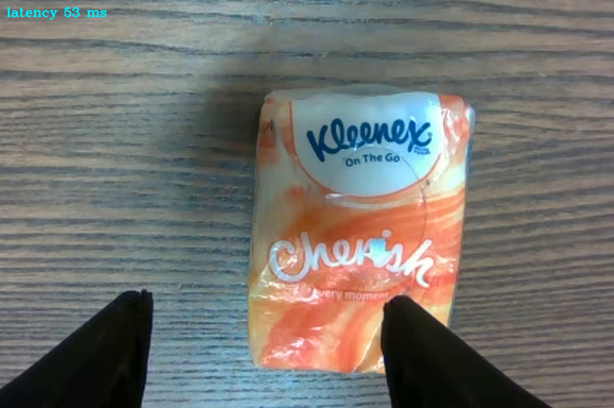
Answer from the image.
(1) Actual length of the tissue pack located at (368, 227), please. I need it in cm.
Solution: 7.5 cm
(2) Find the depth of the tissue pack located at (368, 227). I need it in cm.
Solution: 11.6 cm
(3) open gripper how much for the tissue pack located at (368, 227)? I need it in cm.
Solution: 5.2 cm
